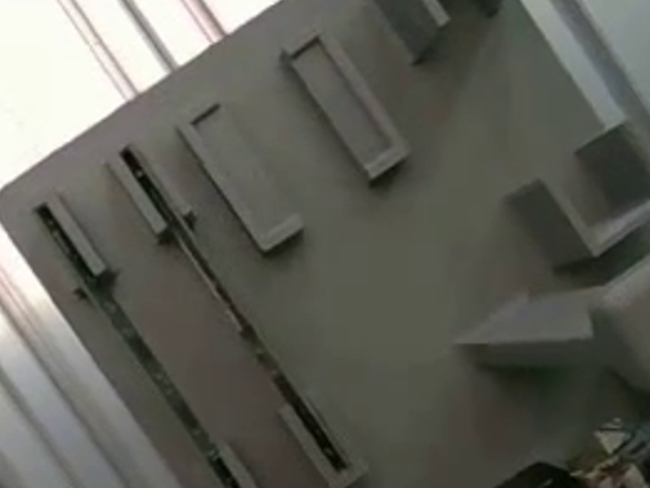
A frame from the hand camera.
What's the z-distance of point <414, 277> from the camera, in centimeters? I'd estimate 37.1 centimeters.
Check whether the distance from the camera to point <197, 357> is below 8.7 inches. no
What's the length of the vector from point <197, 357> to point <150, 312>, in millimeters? The distance is about 24 millimeters.
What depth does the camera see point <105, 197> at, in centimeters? Around 36.1 centimeters.
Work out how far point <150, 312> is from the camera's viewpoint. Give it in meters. 0.358 meters from the camera.
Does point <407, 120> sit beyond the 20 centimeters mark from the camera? yes
